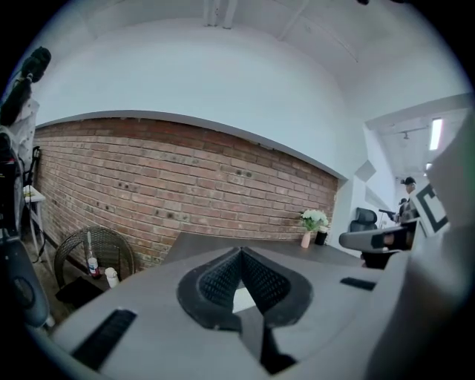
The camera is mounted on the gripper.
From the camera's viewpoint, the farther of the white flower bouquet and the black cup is the black cup.
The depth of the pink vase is 72.0 centimeters.
